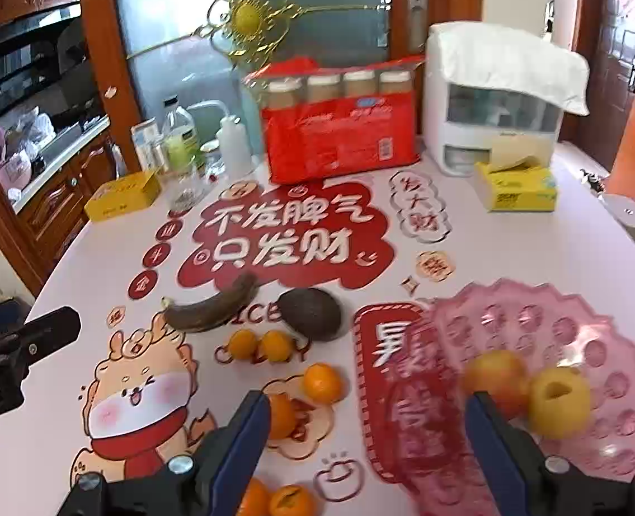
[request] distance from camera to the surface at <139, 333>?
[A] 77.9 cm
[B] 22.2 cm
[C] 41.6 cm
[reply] [C]
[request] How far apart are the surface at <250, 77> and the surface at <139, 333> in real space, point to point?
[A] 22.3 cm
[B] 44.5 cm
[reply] [B]
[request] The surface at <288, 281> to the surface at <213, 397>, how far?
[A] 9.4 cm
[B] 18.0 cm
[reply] [B]
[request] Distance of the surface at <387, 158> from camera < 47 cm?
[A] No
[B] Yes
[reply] [A]
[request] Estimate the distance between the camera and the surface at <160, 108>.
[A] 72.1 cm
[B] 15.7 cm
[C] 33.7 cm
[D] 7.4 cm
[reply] [A]
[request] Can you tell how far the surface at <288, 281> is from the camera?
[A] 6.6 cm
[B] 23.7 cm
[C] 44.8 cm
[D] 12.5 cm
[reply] [C]
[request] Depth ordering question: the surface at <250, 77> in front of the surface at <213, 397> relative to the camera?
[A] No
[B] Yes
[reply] [A]
